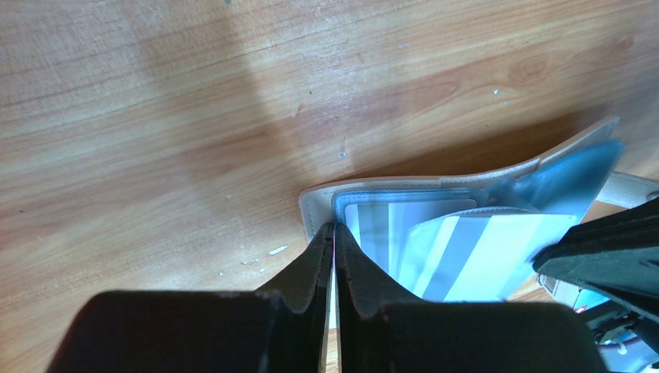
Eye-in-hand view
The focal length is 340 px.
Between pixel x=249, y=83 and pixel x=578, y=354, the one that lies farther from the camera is pixel x=249, y=83.
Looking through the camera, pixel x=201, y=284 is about fifteen centimetres away.
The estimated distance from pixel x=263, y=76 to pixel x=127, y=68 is four centimetres.
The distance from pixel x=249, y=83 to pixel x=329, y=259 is six centimetres.
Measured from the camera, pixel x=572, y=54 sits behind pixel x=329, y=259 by four centimetres.
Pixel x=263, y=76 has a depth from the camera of eleven centimetres.
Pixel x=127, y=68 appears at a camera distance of nine centimetres.
